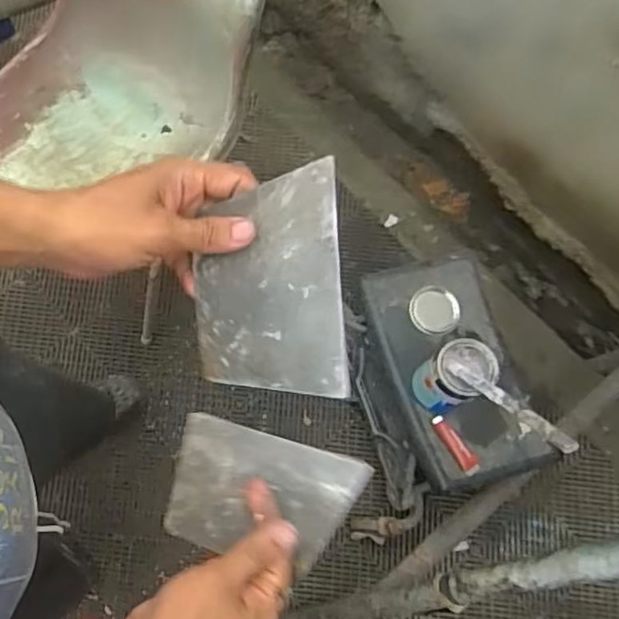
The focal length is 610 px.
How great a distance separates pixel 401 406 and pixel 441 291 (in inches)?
9.22

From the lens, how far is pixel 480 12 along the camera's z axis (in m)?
1.598

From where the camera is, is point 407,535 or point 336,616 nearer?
point 336,616

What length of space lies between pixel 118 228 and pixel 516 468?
1034 millimetres

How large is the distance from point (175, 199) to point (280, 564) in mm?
253

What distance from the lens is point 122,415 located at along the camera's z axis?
1392mm

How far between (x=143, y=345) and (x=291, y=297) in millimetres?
1150

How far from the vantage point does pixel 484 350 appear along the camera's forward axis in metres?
1.206

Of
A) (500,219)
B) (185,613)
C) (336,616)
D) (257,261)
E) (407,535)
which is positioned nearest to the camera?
(185,613)

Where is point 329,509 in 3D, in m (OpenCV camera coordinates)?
(0.012, 0.145, 0.437)

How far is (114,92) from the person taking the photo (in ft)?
4.198

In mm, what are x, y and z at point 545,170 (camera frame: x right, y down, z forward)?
(516, -299, 1705)

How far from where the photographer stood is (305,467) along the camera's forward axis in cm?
45.9

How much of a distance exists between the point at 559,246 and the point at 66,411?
1409 millimetres

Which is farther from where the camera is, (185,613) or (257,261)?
(257,261)

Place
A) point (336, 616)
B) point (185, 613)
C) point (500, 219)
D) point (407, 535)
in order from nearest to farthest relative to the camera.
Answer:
point (185, 613), point (336, 616), point (407, 535), point (500, 219)

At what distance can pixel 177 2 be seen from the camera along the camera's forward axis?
3.870ft

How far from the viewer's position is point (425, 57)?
1.789 m

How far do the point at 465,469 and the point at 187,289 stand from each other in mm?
900

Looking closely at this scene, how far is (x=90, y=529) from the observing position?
128.3 centimetres

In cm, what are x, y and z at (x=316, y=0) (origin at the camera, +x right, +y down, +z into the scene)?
(-1.8, -84.1, 195.0)

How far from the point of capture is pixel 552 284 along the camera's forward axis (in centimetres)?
196.8

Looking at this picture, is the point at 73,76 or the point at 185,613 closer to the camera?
the point at 185,613
